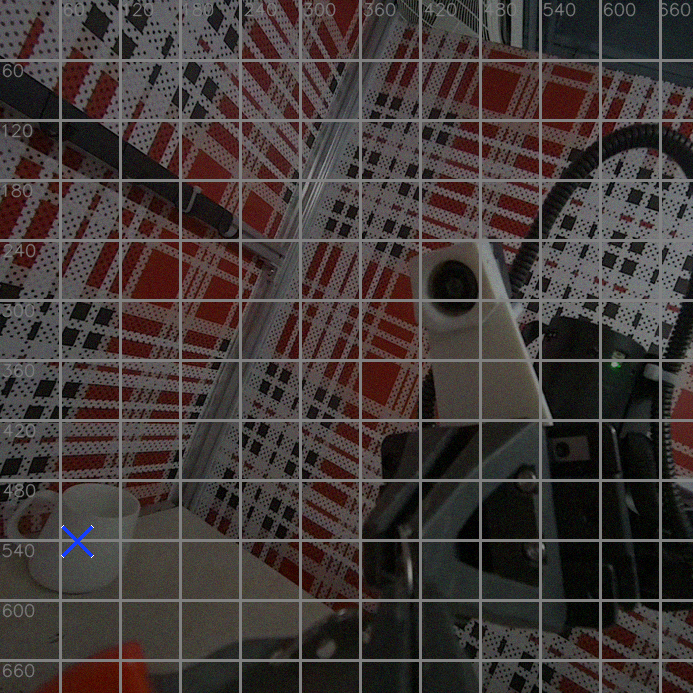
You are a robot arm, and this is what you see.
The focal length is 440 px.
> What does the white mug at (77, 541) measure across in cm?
approximately 14 centimetres
